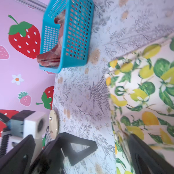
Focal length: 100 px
remaining end effector advance to the plaid skirt near (52, 59), in millimetres? Digits only. 356
is the gripper right of the plaid skirt near (52, 59)
Reply YES or NO. YES
